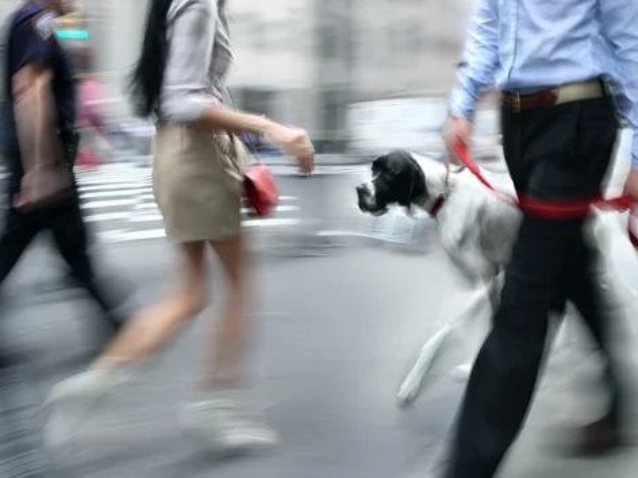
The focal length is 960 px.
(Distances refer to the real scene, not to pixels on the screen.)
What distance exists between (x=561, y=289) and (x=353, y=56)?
24.6 ft

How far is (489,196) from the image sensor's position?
13.5ft

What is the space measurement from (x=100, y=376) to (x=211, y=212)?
0.66 metres

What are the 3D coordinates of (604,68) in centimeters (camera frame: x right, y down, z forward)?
(77, -46, 259)

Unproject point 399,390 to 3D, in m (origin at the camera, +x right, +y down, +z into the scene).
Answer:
(0.34, 0.65, 4.11)

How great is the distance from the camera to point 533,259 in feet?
8.33

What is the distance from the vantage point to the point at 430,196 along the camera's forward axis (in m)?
4.25

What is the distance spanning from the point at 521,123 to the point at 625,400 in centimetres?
114

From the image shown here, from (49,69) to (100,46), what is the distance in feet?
92.1

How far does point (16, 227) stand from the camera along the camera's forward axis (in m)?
4.15

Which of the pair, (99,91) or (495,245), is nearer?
(495,245)

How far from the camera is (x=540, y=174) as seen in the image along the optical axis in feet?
8.43

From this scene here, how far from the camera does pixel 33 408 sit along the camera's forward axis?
388 centimetres

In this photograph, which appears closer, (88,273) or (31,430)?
(31,430)

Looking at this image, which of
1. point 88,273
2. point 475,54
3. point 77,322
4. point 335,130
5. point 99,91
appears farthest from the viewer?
point 335,130

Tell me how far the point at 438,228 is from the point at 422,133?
804cm

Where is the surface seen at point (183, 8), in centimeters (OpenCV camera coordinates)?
(-44, -75, 313)

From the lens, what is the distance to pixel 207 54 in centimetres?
314

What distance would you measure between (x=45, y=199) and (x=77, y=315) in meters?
1.59

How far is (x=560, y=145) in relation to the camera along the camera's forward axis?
255 centimetres

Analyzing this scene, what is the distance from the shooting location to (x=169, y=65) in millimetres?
3160

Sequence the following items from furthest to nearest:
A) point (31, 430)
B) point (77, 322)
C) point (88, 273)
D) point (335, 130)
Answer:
point (335, 130) > point (77, 322) > point (88, 273) > point (31, 430)
